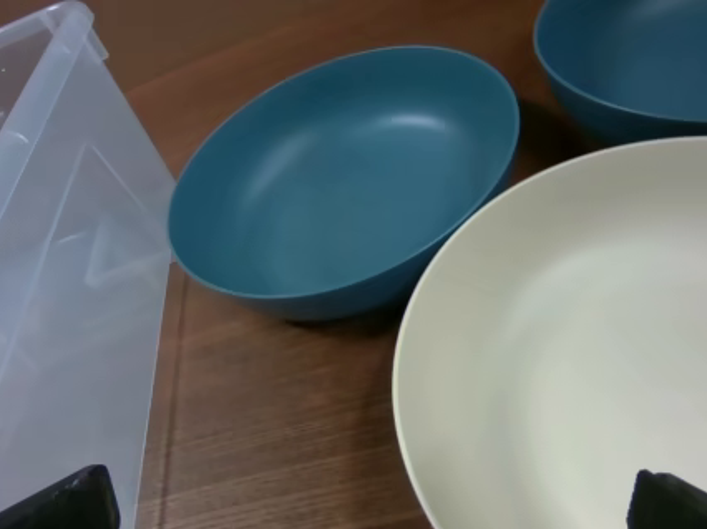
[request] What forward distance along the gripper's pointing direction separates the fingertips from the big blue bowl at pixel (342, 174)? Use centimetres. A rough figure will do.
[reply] 28 cm in the pointing direction.
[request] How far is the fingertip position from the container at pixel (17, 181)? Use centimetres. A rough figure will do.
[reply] 20 cm.
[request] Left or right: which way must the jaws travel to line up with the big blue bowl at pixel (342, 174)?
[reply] My answer: left.
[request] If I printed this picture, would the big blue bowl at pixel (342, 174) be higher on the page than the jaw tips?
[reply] Yes.
